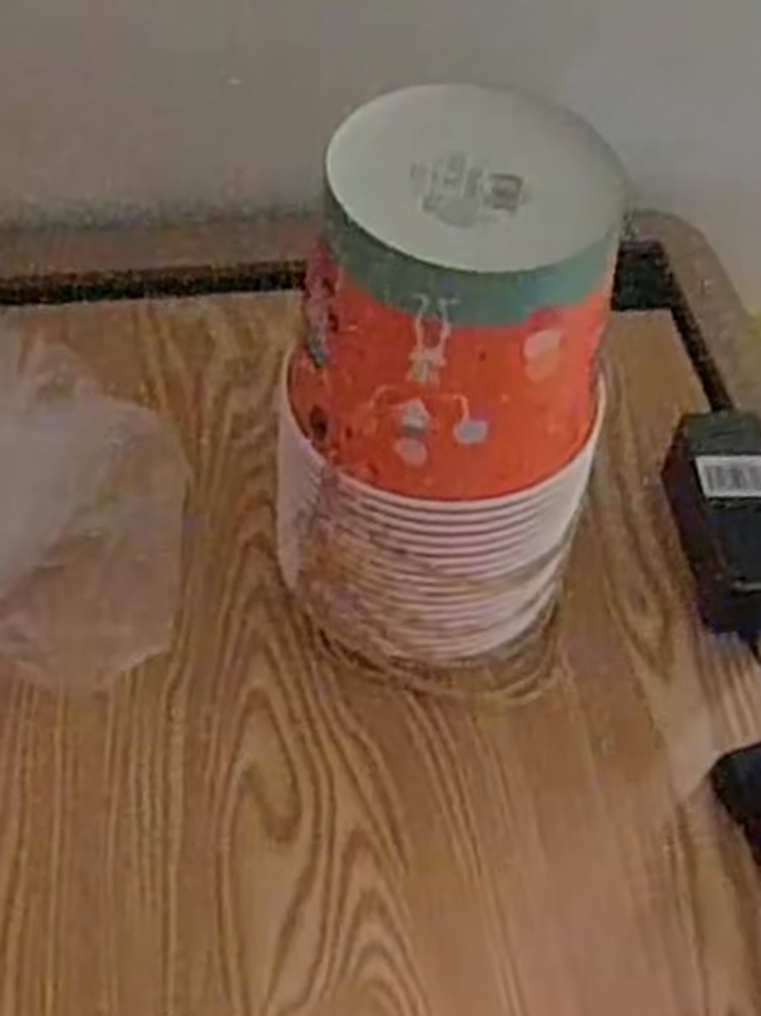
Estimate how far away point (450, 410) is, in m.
0.598
